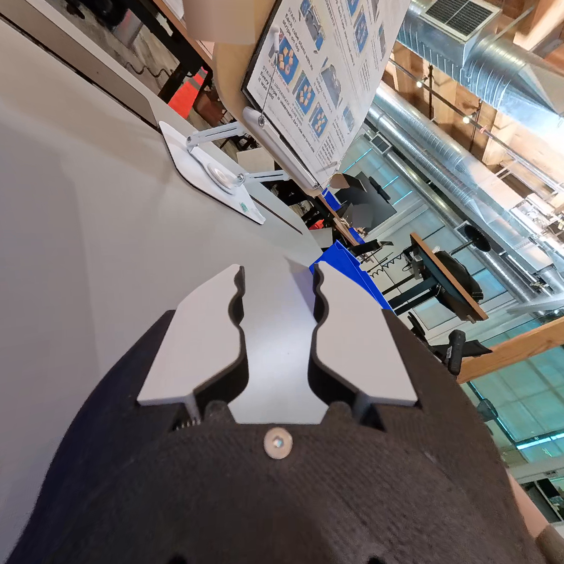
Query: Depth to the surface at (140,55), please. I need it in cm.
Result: around 313.3 cm
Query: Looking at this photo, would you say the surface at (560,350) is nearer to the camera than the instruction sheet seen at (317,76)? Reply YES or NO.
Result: NO
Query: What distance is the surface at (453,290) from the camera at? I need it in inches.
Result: around 65.2 in
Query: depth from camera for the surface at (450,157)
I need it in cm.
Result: around 437.7 cm
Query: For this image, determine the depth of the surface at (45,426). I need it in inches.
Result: around 4.2 in
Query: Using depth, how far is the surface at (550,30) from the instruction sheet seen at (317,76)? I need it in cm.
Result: around 388.4 cm
